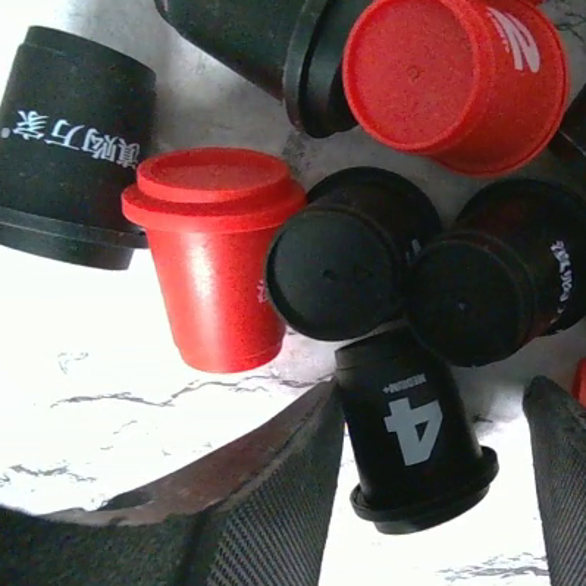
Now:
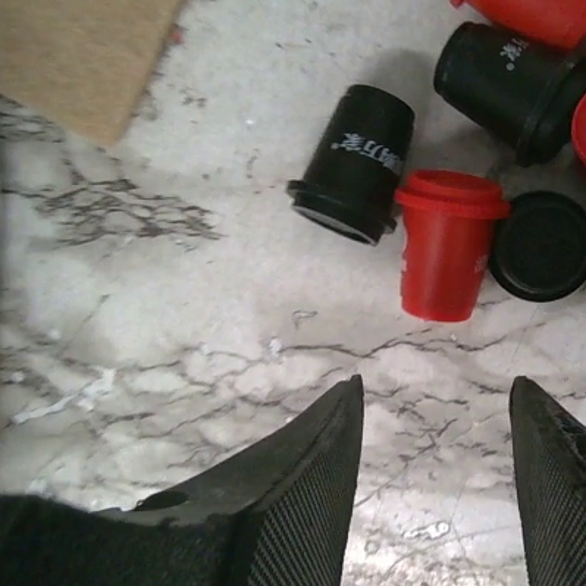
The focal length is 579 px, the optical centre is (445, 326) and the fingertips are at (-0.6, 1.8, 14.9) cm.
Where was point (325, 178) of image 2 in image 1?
[1, 190]
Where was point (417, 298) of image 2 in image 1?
[192, 347]
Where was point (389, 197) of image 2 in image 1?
[119, 208]
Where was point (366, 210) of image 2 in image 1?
[86, 234]
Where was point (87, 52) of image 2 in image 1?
out of view
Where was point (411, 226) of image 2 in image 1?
[157, 252]
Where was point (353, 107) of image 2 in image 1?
[27, 67]
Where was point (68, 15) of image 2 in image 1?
out of view
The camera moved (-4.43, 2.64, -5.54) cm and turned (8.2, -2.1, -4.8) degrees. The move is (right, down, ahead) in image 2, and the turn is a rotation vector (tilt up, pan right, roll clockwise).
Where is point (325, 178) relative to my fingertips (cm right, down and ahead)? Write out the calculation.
Same point in image 1: (1, 190)
Lens distortion: small
With the camera's turn undone = (1, 190) rotated by (-8.2, 2.1, 4.8) degrees = (54, 244)
Shift in x = 54 - 325 = -271 px
Pixels from centre = 54 - 445 = -391 px
Depth = (focal length · move right - pixels from centre · move ahead) / shift = (579 · (-4.43) - (-391) · (-5.54)) / (-271) = (-2564.97 - 2166.14) / (-271) = -4731.11 / (-271) = 17.5 cm
Right of the camera = (x - centre x) · depth / focal length = (325 - 445) · 17.5 / 579 = -3.6 cm
Down from the camera = (y - centre y) · depth / focal length = (178 - 326) · 17.5 / 579 = -4.5 cm
From the fingertips = (right, down, depth) - fingertips = (-3.6, -4.5, 17.5) - (-0.6, 1.8, 14.9) = (-3.0, -6.3, 2.6) cm
Between the fingers? no
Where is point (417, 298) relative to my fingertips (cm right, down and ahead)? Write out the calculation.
Same point in image 1: (192, 347)
Lens distortion: small
With the camera's turn undone = (192, 347) rotated by (-8.2, 2.1, 4.8) degrees = (210, 409)
Shift in x = 210 - 417 = -207 px
Pixels from centre = 210 - 445 = -235 px
Depth = (focal length · move right - pixels from centre · move ahead) / shift = (579 · (-4.43) - (-235) · (-5.54)) / (-207) = (-2564.97 - 1301.9) / (-207) = -3866.87 / (-207) = 18.7 cm
Right of the camera = (x - centre x) · depth / focal length = (417 - 445) · 18.7 / 579 = -0.9 cm
Down from the camera = (y - centre y) · depth / focal length = (298 - 326) · 18.7 / 579 = -0.9 cm
From the fingertips = (right, down, depth) - fingertips = (-0.9, -0.9, 18.7) - (-0.6, 1.8, 14.9) = (-0.3, -2.7, 3.8) cm
Between the fingers? no
